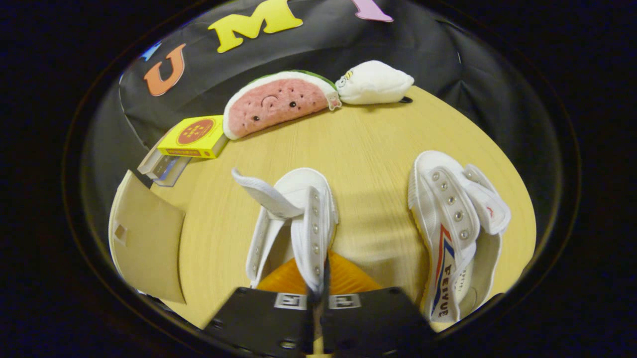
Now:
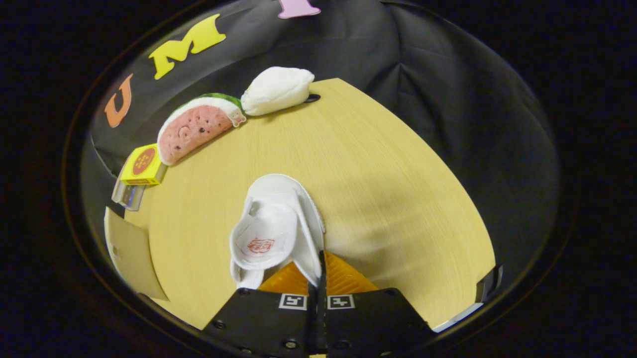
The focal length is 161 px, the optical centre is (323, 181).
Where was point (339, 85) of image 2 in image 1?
[425, 94]
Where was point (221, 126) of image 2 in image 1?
[315, 105]
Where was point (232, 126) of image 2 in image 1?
[326, 108]
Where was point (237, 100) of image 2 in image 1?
[332, 84]
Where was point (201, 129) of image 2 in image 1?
[292, 103]
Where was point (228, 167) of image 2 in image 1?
[338, 147]
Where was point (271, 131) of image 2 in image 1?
[382, 120]
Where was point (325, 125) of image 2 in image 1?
[435, 126]
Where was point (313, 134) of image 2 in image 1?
[428, 131]
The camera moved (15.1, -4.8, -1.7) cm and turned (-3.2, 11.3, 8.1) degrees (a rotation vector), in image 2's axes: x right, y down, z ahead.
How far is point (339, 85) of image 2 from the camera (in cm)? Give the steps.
In image 1: (425, 94)
Lens distortion: too large to triangulate
Depth by eye ≈ 40.1 cm
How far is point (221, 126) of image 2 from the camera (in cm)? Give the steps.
In image 1: (315, 105)
Lens distortion: too large to triangulate
Depth by eye ≈ 33.2 cm
